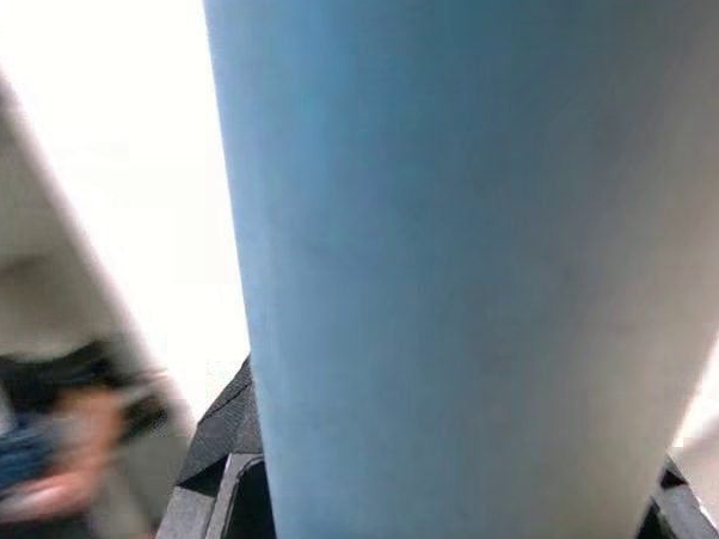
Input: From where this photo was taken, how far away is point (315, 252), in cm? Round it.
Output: 5 centimetres or so.
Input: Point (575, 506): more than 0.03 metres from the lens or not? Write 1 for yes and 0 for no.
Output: 1
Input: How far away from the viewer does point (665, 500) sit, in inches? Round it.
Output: 3 inches or so.
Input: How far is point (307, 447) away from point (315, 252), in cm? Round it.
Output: Looks like 3 centimetres.
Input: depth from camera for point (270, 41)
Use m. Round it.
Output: That's 0.04 metres.
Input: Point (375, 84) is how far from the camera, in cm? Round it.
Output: It's roughly 4 centimetres from the lens.
